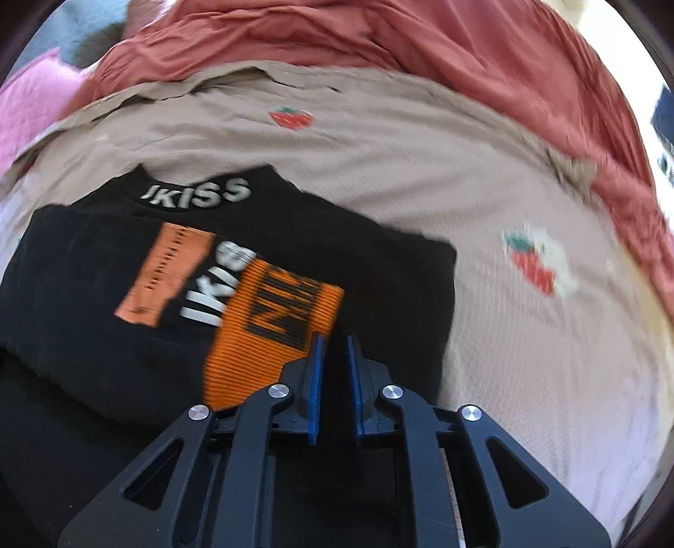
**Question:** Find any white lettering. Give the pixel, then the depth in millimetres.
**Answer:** (200, 194), 163 mm

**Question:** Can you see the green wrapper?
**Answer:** nope

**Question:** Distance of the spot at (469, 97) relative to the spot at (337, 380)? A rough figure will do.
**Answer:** ~465 mm

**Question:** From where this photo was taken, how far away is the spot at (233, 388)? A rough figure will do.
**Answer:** ~97 mm

